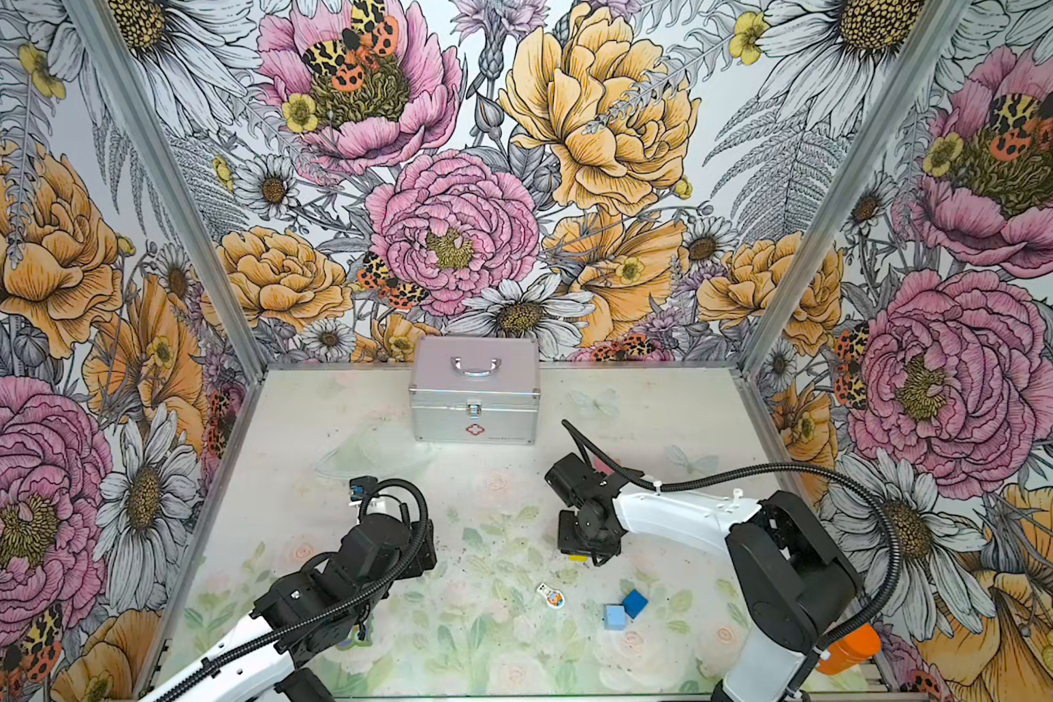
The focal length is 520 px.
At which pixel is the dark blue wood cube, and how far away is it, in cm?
(633, 602), 85.6 cm
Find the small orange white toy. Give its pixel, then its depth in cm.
(554, 598), 86.9 cm
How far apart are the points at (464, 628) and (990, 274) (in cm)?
90.1
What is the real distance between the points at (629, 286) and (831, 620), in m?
0.77
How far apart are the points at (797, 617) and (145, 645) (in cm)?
97.3
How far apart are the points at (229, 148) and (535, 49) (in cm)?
53.5
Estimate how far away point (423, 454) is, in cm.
107.5
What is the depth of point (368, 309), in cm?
115.2
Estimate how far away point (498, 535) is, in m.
0.96
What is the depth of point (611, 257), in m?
1.06
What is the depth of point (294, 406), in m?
1.16
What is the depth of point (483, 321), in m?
1.19
